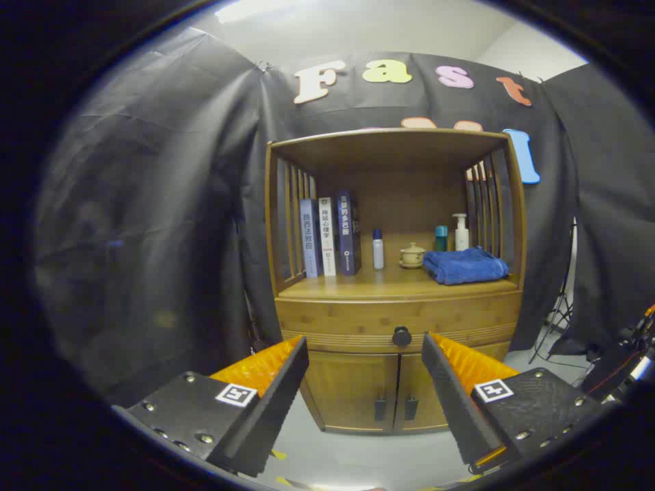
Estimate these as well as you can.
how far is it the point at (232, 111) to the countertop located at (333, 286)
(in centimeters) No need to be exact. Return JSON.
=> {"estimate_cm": 89}
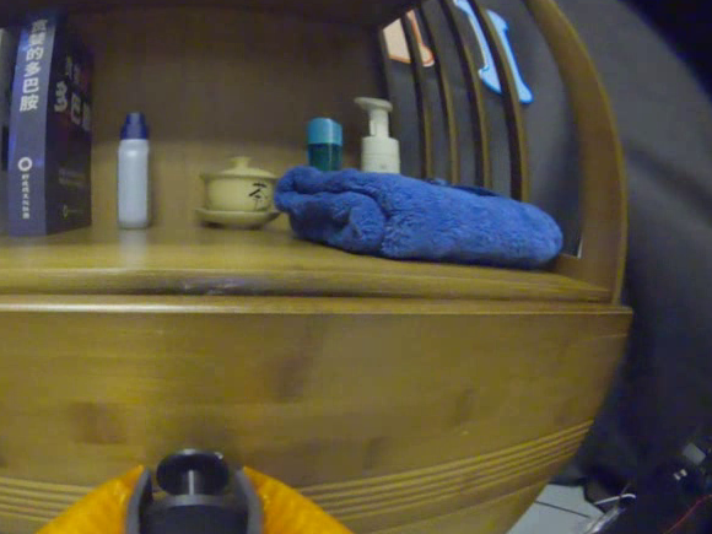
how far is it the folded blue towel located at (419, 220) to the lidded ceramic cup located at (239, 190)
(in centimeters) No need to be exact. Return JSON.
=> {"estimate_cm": 20}
